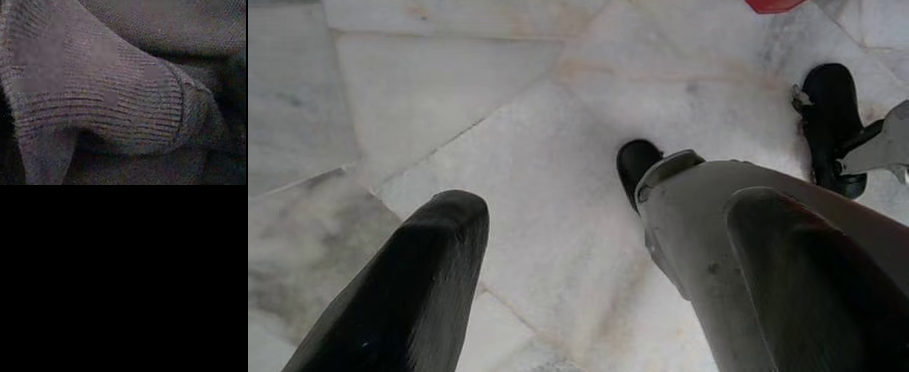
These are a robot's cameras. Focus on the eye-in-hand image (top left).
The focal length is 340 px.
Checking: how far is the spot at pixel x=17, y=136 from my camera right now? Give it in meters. The depth is 0.063 meters.
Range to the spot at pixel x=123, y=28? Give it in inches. Depth: 4.1 inches.
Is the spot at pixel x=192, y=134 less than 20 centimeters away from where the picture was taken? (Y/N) Y
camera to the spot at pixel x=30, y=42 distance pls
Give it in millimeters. Estimated at 68 millimeters.
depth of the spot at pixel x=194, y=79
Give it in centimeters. That's 9.5 centimeters.
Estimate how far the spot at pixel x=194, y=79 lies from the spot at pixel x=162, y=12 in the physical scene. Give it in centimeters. Looks like 2.6 centimeters.
